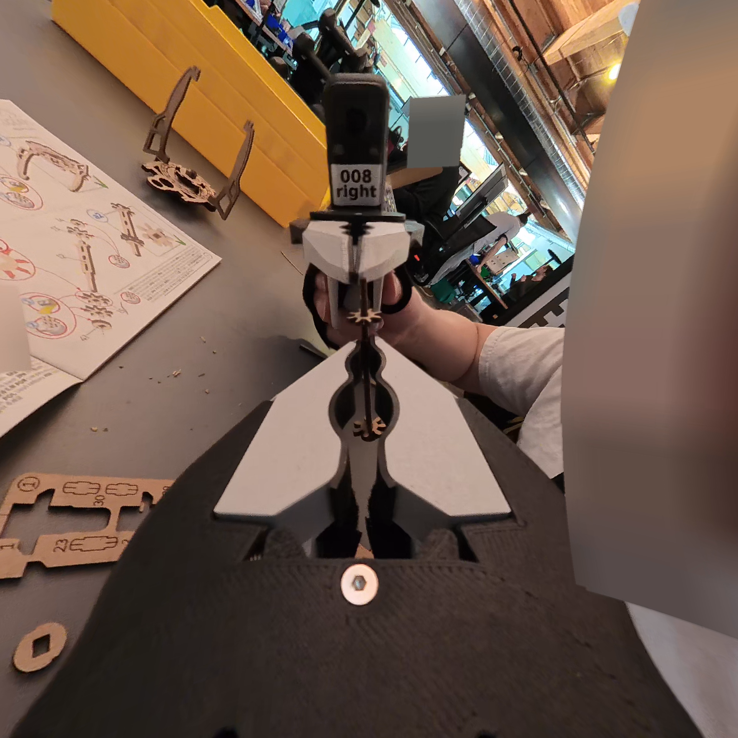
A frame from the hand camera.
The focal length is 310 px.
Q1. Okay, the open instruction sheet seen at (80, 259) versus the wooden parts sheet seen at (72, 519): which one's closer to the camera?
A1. The wooden parts sheet

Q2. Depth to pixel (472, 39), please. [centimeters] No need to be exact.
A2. 465 cm

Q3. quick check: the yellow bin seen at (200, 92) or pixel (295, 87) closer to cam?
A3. The yellow bin seen at (200, 92)

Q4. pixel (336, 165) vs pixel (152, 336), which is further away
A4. Pixel (336, 165)

